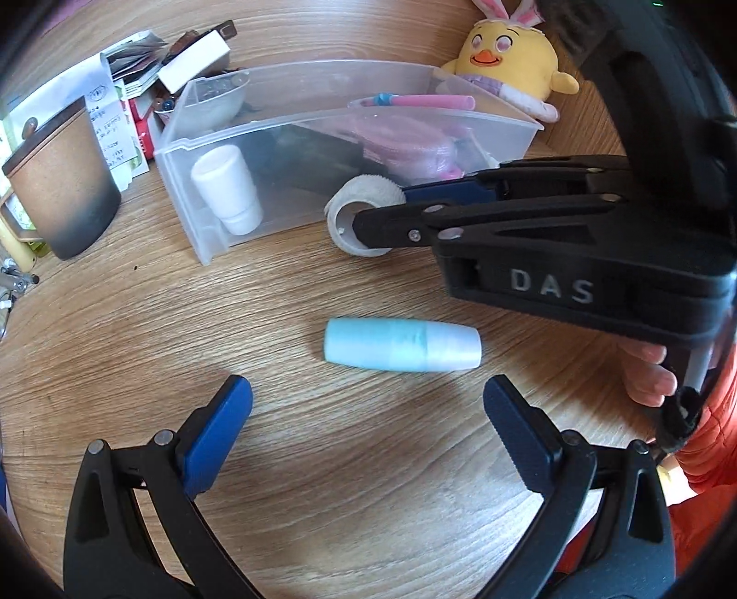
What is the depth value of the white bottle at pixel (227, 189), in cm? 11.8
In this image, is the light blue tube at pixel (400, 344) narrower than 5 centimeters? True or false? True.
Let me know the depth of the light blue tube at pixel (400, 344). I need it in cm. 11.9
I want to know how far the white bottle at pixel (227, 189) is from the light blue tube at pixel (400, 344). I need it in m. 0.110
